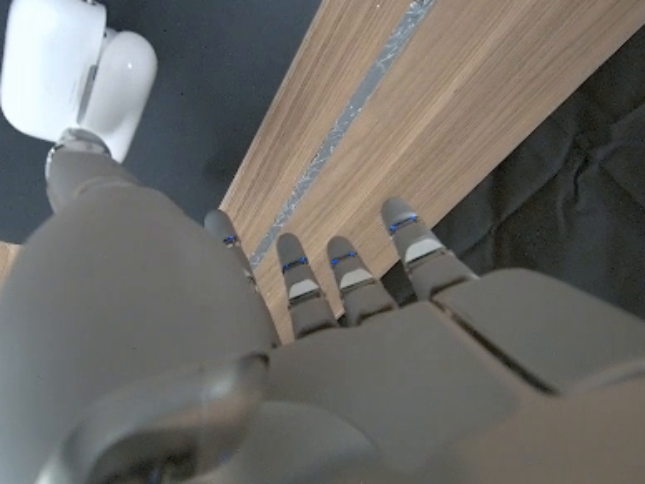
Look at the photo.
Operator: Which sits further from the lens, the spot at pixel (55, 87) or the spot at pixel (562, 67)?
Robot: the spot at pixel (562, 67)
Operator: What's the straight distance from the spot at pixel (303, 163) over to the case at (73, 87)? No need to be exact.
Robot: about 245 mm
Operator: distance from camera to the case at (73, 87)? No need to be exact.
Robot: about 134 mm
